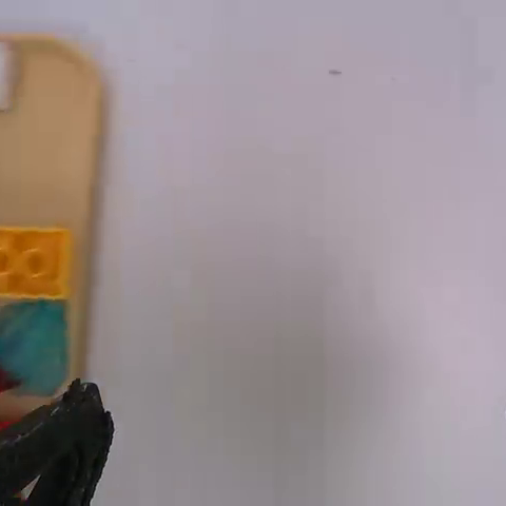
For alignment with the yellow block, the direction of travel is left.
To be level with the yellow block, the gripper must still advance 0.09 meters.
